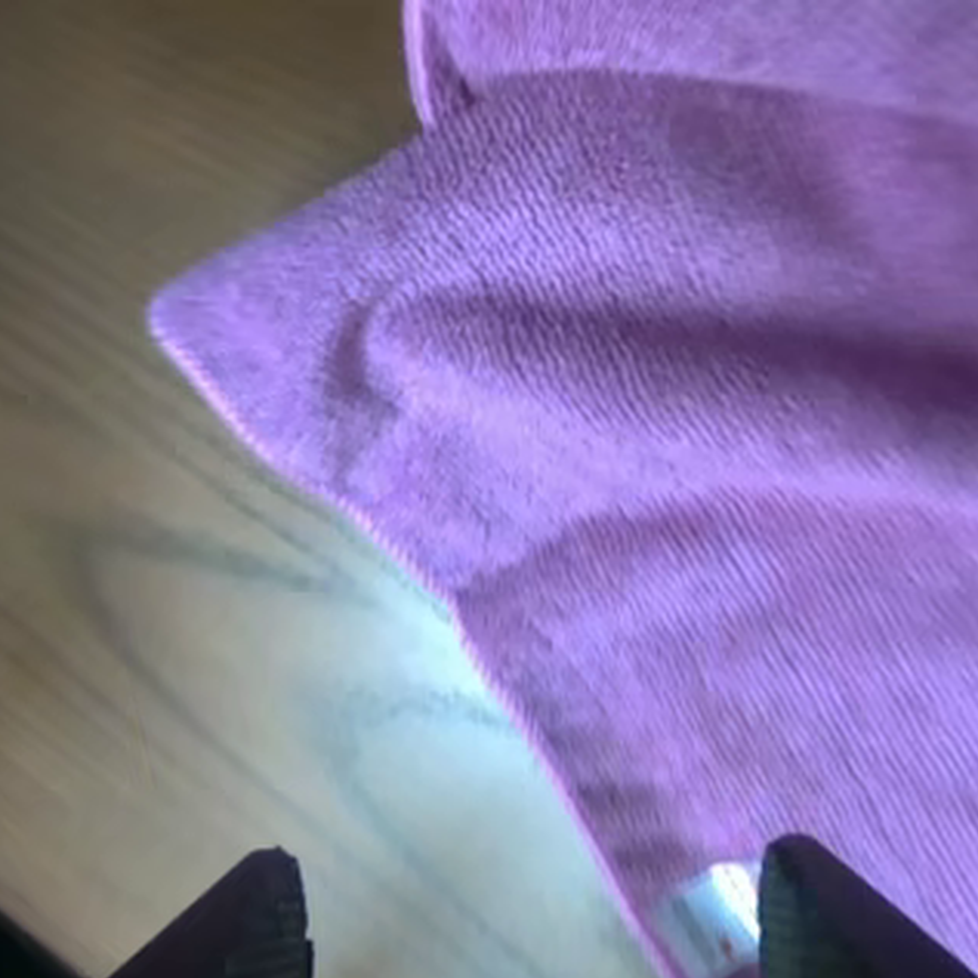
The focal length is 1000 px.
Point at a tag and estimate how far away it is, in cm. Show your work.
Pixel: (701, 920)
Edges: (691, 880), (747, 965)
Size in the image = sqrt((747 - 691)^2 + (965 - 880)^2) = 102 px
Actual size: about 2.2 cm
Distance from the camera = focal length * actual size / size in the image = 1000 * 2.2 / 102 = 21.6 cm
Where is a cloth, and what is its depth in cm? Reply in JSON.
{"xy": [880, 356], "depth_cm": 17.6}
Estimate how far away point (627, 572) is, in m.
0.216
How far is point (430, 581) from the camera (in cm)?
23.0
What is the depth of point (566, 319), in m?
0.187
